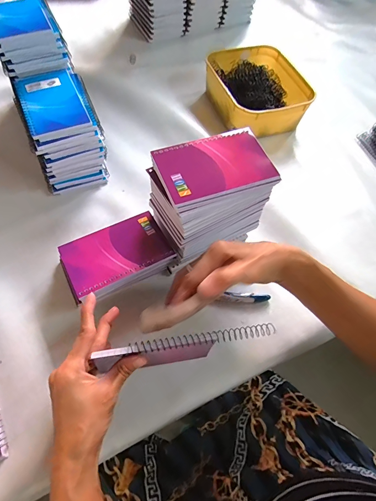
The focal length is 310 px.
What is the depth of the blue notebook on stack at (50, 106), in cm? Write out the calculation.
Edge pixels: (42, 74), (65, 136)
Actual span ≈ 9.4 cm
Apparent span = sqrt((65 - 42)^2 + (136 - 74)^2) = 66 px
Depth = focal length * actual span / apparent span = 310 * 9.4 / 66 = 44.2 cm
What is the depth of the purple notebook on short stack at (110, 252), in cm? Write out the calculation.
Edge pixels: (66, 277), (165, 237)
Actual span ≈ 13.7 cm
Apparent span = sqrt((165 - 66)^2 + (277 - 237)^2) = 107 px
Depth = focal length * actual span / apparent span = 310 * 13.7 / 107 = 39.7 cm
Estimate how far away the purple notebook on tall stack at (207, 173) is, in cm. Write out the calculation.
Edge pixels: (161, 182), (266, 154)
Actual span ≈ 12.6 cm
Apparent span = sqrt((266 - 161)^2 + (182 - 154)^2) = 109 px
Depth = focal length * actual span / apparent span = 310 * 12.6 / 109 = 35.8 cm
